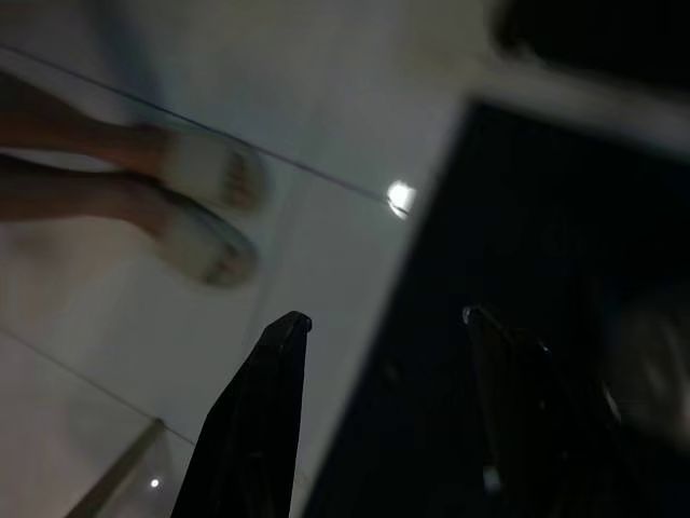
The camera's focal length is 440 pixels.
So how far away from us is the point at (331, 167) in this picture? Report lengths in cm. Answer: Around 70.3 centimetres.
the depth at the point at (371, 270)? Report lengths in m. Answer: Around 0.693 metres.
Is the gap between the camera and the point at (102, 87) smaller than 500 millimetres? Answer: No.
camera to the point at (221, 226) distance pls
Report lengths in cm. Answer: Around 74.9 centimetres.
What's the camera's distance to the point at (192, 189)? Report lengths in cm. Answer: Around 73.3 centimetres.
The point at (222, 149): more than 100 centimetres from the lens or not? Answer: No.
